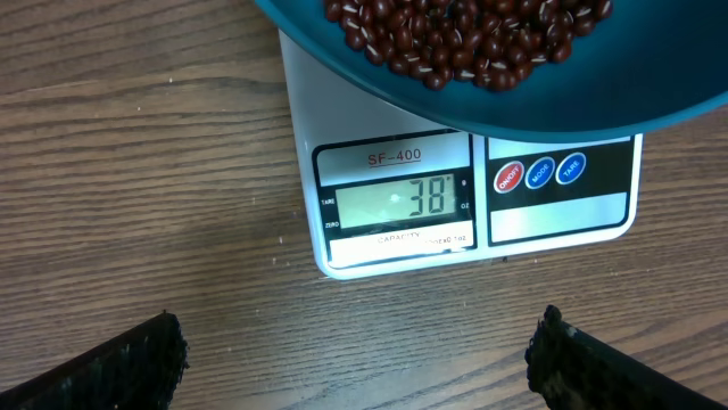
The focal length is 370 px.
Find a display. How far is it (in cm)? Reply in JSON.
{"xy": [415, 198], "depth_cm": 16.3}
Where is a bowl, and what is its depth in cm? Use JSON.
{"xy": [640, 79], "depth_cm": 10.3}
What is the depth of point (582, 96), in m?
0.113
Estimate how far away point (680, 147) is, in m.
0.186
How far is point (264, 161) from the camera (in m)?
0.173
